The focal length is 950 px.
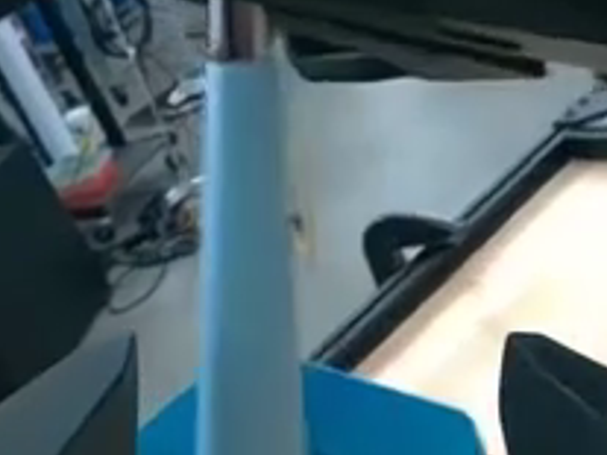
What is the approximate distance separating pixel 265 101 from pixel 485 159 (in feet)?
9.009

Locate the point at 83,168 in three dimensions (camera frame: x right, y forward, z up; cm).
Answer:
(-85.4, 361.9, 22.7)

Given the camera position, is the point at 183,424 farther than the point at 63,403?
Yes

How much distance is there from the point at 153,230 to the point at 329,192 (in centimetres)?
67.0

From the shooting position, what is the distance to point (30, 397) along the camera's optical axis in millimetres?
84

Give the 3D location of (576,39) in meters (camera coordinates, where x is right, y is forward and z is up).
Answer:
(0.029, 0.104, 0.020)

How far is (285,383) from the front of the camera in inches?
4.52

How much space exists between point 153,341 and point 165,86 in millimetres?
2036

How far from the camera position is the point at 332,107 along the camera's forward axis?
371.1cm

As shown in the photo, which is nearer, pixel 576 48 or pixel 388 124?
pixel 576 48

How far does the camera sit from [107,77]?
13.060ft

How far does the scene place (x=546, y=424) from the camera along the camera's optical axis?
0.305ft

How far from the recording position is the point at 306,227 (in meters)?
2.895

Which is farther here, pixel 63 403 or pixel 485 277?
pixel 485 277

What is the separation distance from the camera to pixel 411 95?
3.476 meters

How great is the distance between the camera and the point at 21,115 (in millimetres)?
3835

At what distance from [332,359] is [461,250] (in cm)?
12.4

